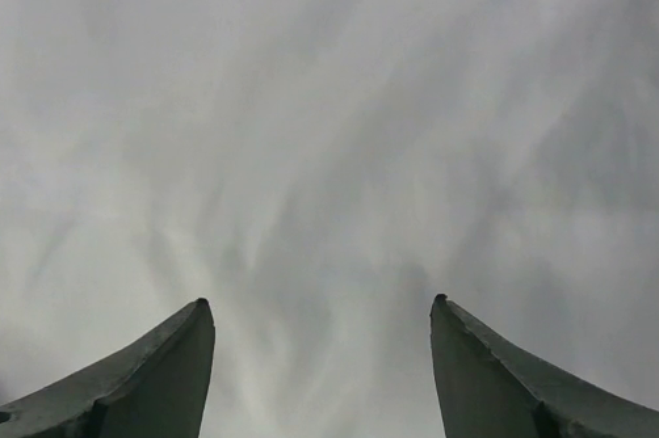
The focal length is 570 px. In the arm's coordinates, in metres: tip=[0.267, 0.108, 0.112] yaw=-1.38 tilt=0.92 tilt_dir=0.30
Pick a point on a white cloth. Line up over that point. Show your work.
White cloth: pixel (311, 127)
Going straight down, the gripper lands at: (356, 292)
Error right in the image ≈ -0.019 m
Error up in the image ≈ 0.074 m
Image right, in the arm's axes = (cos(yaw), sin(yaw)) = (cos(-1.38), sin(-1.38)) = (0.190, -0.982)
Image up, in the arm's axes = (-sin(yaw), cos(yaw)) = (0.982, 0.190)
Move = error right * image right + error up * image up = -0.019 * (0.190, -0.982) + 0.074 * (0.982, 0.190) = (0.069, 0.033) m
Target = tip + move = (0.267, 0.108) + (0.069, 0.033) = (0.336, 0.141) m
Distance to move = sqrt(0.069^2 + 0.033^2) = 0.076 m
Already lined up (within 0.02 m)? 0.076 >= 0.02, so no
